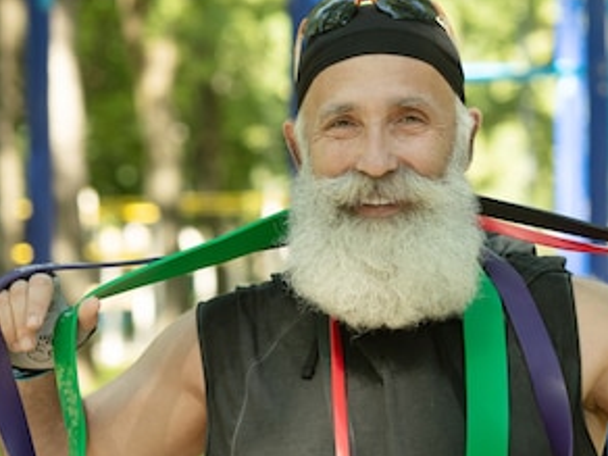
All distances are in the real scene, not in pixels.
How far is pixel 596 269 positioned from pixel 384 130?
5.47m

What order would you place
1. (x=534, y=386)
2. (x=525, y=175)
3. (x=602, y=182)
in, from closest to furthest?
(x=534, y=386)
(x=602, y=182)
(x=525, y=175)

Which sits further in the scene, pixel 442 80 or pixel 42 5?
pixel 42 5

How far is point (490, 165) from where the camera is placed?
105ft

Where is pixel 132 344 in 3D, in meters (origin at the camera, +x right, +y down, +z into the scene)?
(-2.55, 1.73, 31.03)

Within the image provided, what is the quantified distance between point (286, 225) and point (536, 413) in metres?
0.52

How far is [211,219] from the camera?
3126 centimetres

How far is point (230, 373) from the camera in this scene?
2816 mm

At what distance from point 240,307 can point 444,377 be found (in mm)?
325

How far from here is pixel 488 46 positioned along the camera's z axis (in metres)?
26.5

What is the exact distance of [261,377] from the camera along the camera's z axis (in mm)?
2781

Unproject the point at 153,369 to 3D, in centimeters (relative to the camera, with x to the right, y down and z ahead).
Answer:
(-21, 20, 293)

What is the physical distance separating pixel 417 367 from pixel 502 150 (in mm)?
30074

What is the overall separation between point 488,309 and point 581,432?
21cm

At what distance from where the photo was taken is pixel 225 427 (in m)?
2.80

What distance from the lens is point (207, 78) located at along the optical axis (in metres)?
28.2

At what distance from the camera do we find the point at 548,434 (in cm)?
269

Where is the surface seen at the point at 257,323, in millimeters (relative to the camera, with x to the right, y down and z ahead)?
(-64, 132, 2867)

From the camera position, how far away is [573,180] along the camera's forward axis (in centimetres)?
919

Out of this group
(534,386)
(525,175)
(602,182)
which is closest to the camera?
(534,386)

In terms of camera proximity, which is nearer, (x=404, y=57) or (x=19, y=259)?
(x=404, y=57)

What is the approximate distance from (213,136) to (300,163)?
2839 cm

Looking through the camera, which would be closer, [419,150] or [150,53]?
[419,150]
